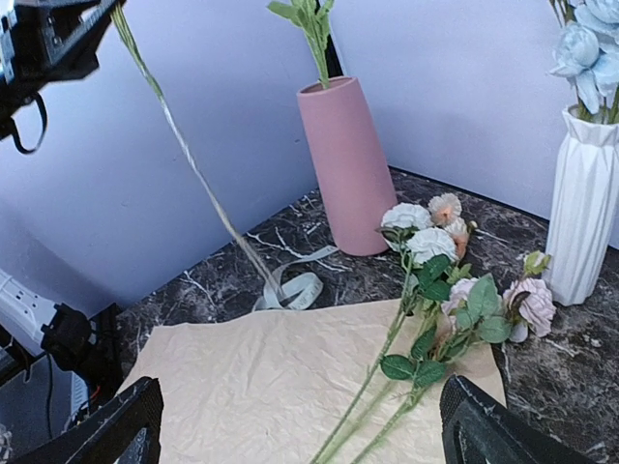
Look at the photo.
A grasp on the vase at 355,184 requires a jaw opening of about 11 centimeters.
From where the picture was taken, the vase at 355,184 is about 46 centimeters away.
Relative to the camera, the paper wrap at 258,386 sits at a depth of 40 centimeters.
